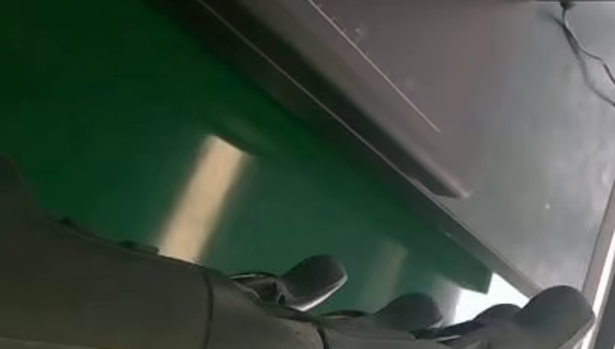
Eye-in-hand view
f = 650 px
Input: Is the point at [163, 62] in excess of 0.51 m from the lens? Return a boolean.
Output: False
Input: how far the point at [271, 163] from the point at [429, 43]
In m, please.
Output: Approx. 0.109 m
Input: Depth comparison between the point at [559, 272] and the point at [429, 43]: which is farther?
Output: The point at [559, 272]
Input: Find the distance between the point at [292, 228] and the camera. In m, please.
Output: Approx. 0.386 m
